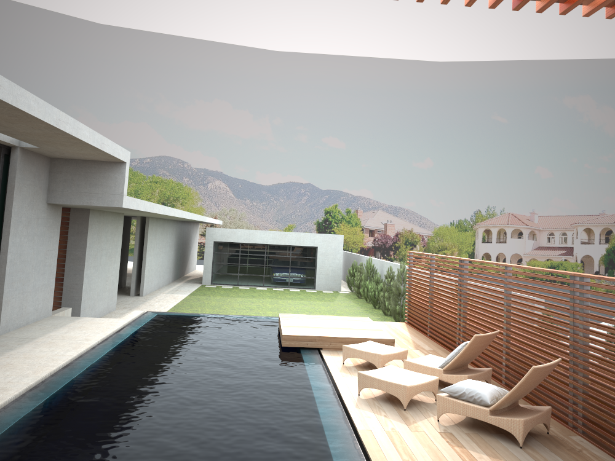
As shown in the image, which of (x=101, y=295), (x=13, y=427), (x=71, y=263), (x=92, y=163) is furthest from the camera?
(x=101, y=295)

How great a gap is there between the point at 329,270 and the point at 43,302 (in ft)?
56.4

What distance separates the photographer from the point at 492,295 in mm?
8471

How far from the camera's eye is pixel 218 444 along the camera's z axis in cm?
533

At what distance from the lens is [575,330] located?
20.7ft

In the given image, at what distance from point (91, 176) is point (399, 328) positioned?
24.4 ft

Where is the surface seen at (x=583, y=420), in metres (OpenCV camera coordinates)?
(2.96, 2.03, 6.02)

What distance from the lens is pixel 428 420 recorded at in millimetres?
6310

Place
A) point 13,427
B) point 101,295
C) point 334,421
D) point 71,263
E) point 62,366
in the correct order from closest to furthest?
point 13,427 < point 334,421 < point 62,366 < point 71,263 < point 101,295

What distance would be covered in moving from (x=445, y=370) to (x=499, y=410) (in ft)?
5.12

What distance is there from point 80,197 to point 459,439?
8.52 metres

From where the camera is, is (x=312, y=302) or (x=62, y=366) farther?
(x=312, y=302)

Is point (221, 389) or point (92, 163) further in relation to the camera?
point (92, 163)

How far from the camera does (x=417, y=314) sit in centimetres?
1240

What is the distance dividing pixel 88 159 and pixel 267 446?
7668mm

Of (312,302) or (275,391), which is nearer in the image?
(275,391)

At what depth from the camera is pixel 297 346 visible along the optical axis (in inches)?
383

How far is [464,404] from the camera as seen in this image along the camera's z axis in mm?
6072

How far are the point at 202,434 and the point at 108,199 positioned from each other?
6764mm

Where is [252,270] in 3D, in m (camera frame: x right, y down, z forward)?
(-2.71, 1.97, 27.03)

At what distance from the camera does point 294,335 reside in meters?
9.72

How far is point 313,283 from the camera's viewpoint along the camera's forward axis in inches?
1074

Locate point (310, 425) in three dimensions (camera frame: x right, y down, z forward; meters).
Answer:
(0.03, 2.06, 5.96)
